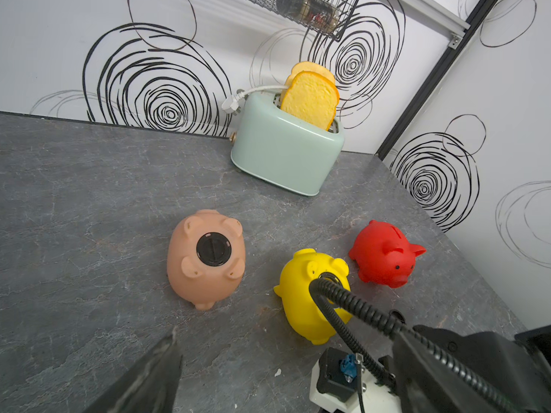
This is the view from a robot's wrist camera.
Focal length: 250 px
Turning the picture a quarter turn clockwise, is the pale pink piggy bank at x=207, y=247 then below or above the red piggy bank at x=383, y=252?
Above
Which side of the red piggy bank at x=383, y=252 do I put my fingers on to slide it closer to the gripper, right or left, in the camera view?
Right
